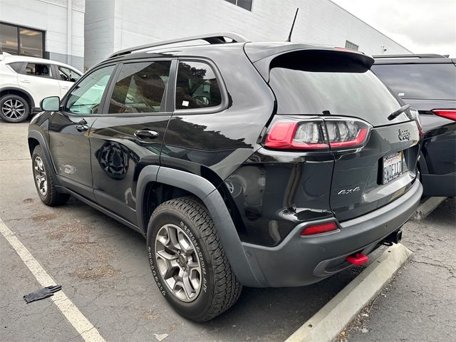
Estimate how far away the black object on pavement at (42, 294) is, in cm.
256.1
